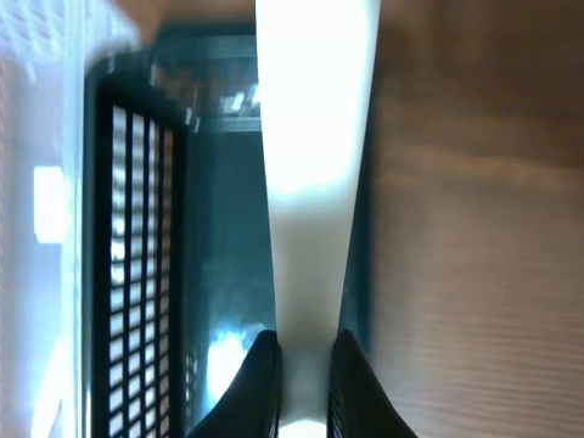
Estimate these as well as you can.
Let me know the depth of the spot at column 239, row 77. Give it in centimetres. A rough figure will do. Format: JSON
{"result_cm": 20}

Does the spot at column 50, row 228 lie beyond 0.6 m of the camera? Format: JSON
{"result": false}

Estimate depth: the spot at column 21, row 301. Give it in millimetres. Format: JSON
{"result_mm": 275}

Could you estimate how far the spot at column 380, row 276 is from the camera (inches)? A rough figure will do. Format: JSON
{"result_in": 10}

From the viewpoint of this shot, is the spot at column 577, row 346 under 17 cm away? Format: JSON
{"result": false}

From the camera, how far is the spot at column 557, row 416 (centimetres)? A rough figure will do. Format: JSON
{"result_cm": 23}

